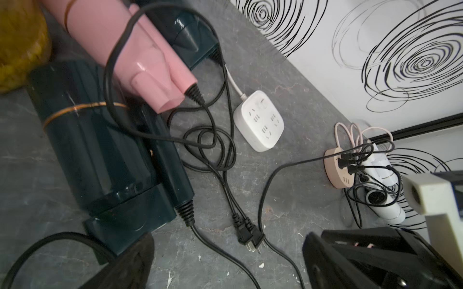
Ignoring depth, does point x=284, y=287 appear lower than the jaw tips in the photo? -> Yes
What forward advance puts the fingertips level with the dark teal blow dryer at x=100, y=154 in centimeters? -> 5.3 cm
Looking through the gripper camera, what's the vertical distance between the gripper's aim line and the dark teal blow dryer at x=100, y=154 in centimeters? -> Up by 2.2 cm
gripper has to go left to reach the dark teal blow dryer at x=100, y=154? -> Yes
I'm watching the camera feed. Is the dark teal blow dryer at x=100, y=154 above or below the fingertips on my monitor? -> Above
